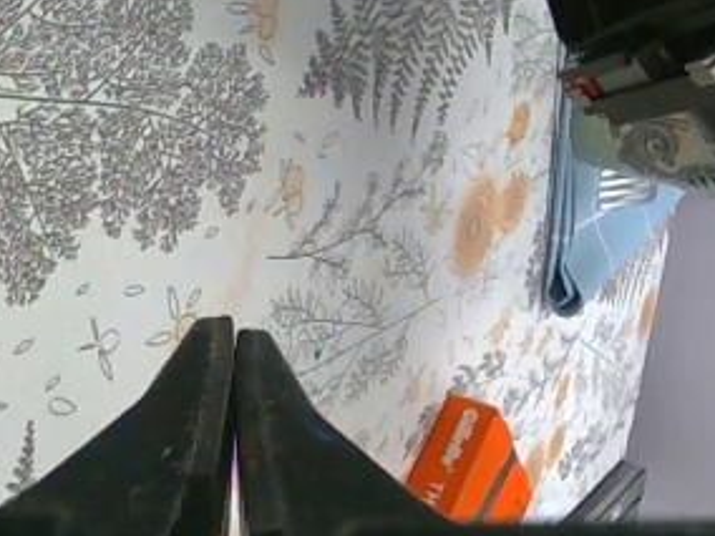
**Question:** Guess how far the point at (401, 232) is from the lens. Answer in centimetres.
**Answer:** Depth: 38.5 centimetres.

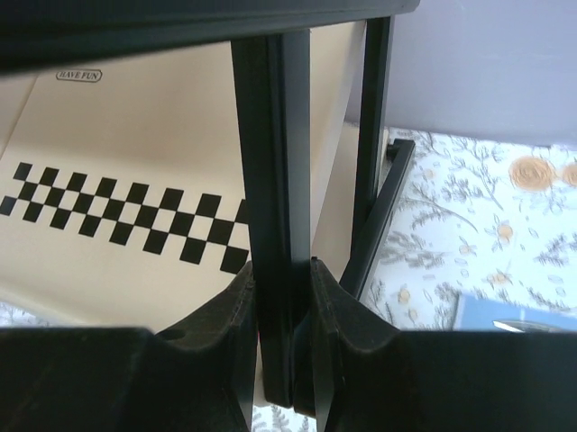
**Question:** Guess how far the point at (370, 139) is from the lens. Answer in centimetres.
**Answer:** Depth: 21.1 centimetres.

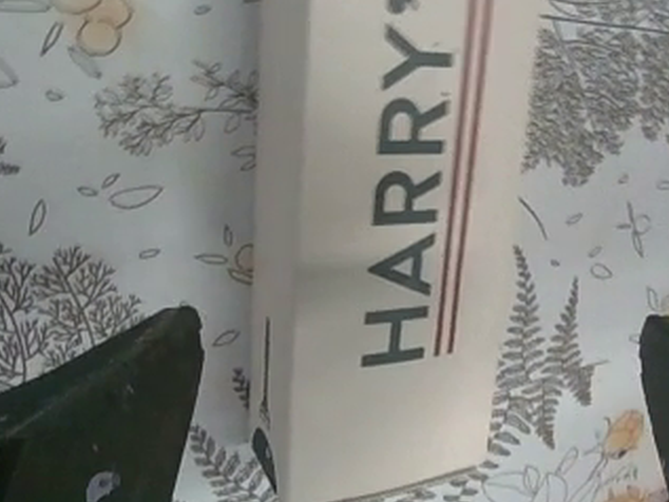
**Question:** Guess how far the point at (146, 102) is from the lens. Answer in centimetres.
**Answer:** Depth: 18.6 centimetres.

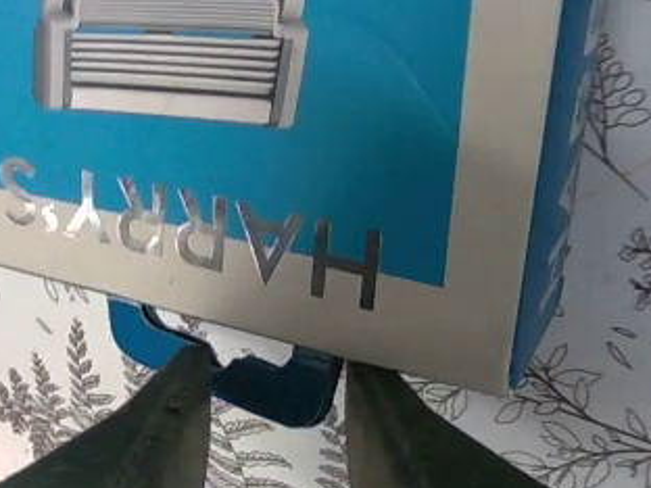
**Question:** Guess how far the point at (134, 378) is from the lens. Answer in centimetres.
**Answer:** Depth: 19.7 centimetres.

